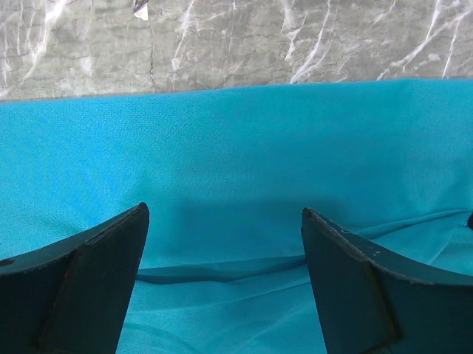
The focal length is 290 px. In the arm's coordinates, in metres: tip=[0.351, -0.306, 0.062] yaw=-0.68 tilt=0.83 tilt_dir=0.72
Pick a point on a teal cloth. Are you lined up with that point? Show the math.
Teal cloth: at (225, 165)
Going straight down, the gripper lands at: (216, 203)
Error right in the picture ≈ 0.005 m
Error up in the picture ≈ 0.024 m
Picture right, in the arm's axes = (cos(yaw), sin(yaw)) = (cos(-0.68), sin(-0.68)) = (0.778, -0.629)
Picture up, in the arm's axes = (-sin(yaw), cos(yaw)) = (0.629, 0.778)
Move = error right × picture right + error up × picture up = 0.005 × (0.778, -0.629) + 0.024 × (0.629, 0.778) = (0.019, 0.016) m
Goal = tip + move = (0.351, -0.306) + (0.019, 0.016) = (0.370, -0.290) m
Length of the move = √(0.019² + 0.016²) = 0.025 m
Lined up (within 0.02 m)? 0.025 ≥ 0.02, so no
